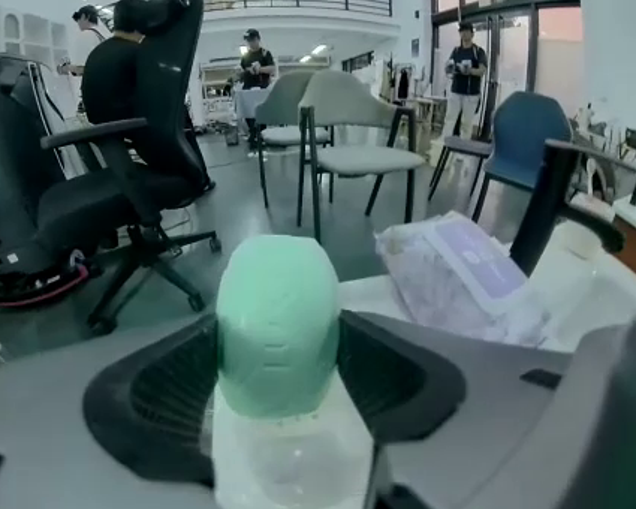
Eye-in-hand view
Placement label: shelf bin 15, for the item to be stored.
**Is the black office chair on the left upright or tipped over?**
The black office chair is standing upright.

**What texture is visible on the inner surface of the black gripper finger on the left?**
The inner surface of the left black finger has a ribbed texture.

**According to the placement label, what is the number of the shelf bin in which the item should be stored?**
Bin 15

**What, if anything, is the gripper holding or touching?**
A rounded, pale green object

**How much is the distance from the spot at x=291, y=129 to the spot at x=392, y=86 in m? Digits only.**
4.82

